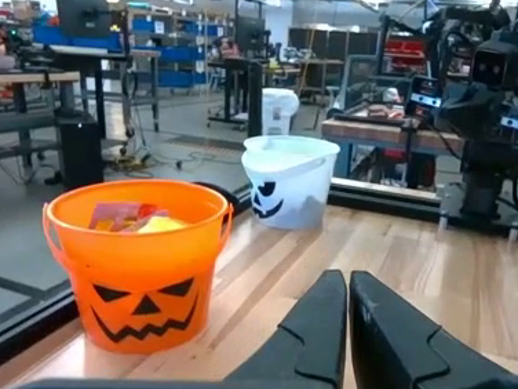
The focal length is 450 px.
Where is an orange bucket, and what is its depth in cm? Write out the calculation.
Location: (142, 273)
Opposite edges: (62, 266), (212, 266)
Size in pixels = 212 − 62 = 150 px
True size ≈ 11.5 cm
Depth = focal length × true size / size in pixels = 450 × 11.5 / 150 = 34.5 cm
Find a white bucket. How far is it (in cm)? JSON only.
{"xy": [285, 162], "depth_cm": 63.7}
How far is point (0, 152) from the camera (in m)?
3.378
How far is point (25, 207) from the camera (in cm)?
304.3
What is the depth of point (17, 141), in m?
3.766
